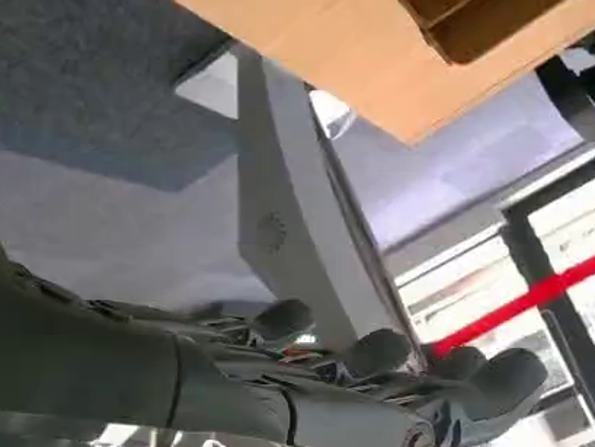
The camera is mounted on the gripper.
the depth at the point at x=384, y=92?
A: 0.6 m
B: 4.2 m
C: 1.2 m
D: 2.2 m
A
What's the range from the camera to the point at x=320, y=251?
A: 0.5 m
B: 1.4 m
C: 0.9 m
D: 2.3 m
B
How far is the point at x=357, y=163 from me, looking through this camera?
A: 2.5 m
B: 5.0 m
A
